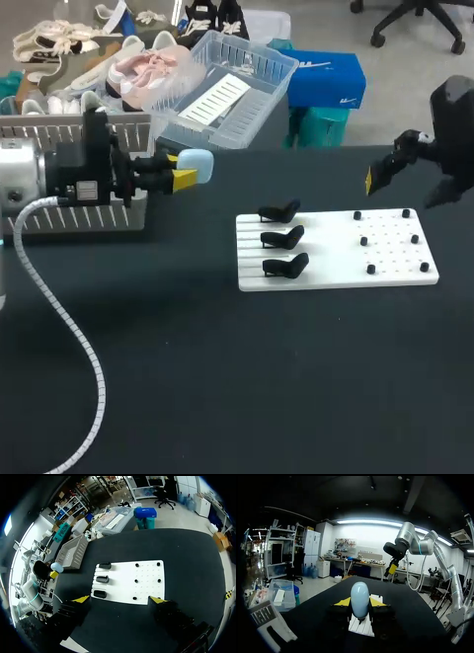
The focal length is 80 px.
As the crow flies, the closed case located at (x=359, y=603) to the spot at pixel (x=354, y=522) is 3.6 m.
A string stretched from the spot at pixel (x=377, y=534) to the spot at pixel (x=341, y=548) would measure 1.8 m.
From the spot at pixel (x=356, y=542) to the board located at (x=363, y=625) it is 3.4 m.
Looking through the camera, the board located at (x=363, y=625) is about 0.2 m away.
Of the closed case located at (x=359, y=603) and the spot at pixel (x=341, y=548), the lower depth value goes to the closed case located at (x=359, y=603).
